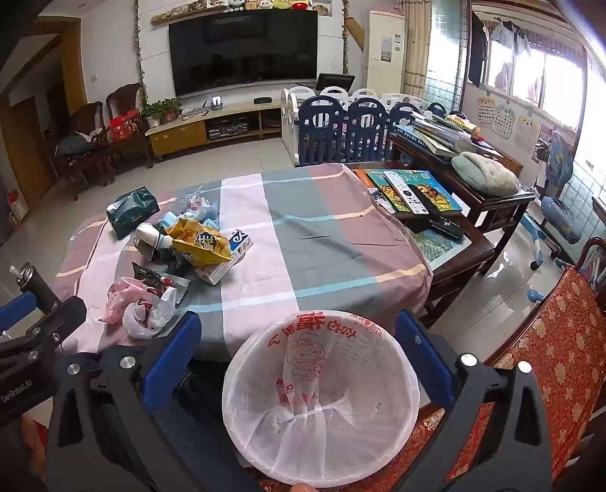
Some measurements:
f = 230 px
**Question:** How far back from the lens is the spot at pixel [322, 87]?
**Answer:** 2.32 m

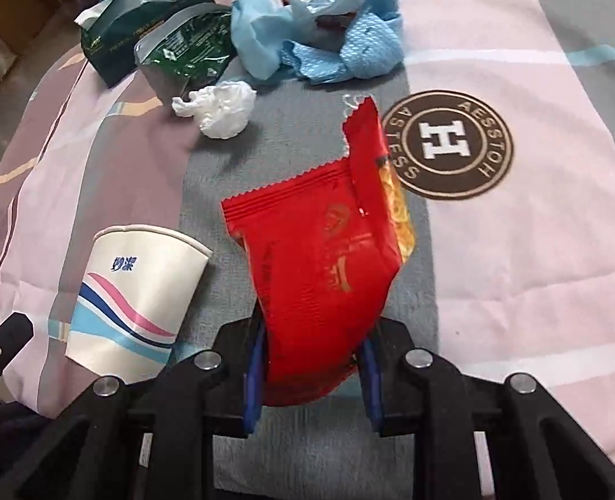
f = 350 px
**Question:** How far back from the lens is the spot at pixel [394, 159]?
**Answer:** 0.19 m

